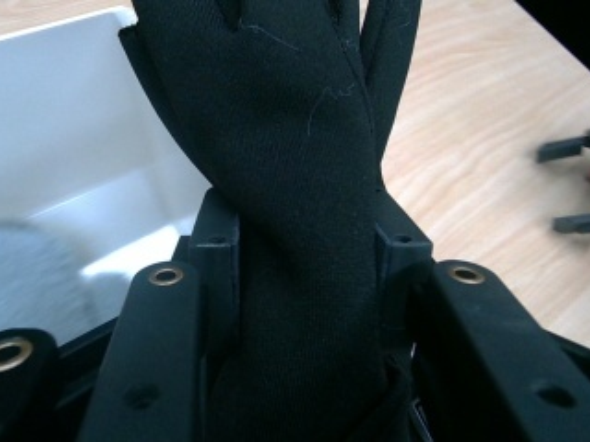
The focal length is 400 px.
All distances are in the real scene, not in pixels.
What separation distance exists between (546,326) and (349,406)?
1.137 ft

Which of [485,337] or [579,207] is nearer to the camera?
[485,337]

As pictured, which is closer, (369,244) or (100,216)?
(369,244)

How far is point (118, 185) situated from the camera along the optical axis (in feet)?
1.000

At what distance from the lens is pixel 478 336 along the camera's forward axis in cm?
6.3

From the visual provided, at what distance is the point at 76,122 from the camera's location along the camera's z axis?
244mm

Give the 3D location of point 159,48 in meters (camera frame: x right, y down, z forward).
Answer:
(-0.030, -0.038, 0.086)

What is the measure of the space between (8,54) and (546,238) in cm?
45.2

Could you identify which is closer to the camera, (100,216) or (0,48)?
(0,48)

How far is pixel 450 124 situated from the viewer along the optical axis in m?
0.438

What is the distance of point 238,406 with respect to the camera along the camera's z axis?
0.287ft

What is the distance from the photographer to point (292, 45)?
84 millimetres

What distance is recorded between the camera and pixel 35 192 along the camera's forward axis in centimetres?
27.0

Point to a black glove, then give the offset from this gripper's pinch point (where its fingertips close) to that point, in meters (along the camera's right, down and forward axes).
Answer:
(290, 139), offset (0.002, -0.013, -0.021)

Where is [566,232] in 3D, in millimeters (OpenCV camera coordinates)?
(258, 11, 399)

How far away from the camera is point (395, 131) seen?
0.412 meters

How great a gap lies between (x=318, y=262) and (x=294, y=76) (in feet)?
0.130

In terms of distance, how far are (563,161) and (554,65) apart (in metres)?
0.158
